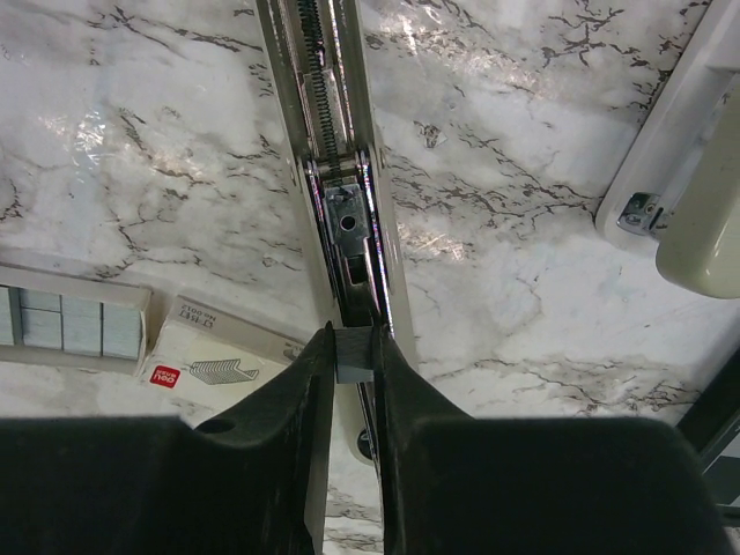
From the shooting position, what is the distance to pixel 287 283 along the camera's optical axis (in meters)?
0.166

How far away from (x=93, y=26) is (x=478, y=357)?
175mm

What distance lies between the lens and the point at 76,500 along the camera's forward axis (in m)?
0.030

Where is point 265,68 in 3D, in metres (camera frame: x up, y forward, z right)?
(0.061, 0.131, -0.031)

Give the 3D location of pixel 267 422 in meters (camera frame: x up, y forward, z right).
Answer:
(-0.024, 0.076, -0.018)

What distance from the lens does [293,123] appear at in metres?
0.120

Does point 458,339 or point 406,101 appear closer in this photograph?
point 406,101

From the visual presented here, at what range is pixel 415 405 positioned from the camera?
8.5 centimetres

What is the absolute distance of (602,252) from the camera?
0.583 feet

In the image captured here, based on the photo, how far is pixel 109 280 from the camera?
0.156 m

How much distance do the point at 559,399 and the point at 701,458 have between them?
79 millimetres

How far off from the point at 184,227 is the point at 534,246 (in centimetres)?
12.6

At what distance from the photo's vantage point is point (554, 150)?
154mm

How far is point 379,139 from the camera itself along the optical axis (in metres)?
0.140

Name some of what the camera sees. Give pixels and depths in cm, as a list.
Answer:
- open stapler (335, 150): 12.3 cm
- counter (520, 116): 14.7 cm

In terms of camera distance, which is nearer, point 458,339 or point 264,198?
point 264,198

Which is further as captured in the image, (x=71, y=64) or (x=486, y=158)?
(x=486, y=158)

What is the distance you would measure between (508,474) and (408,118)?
129 mm
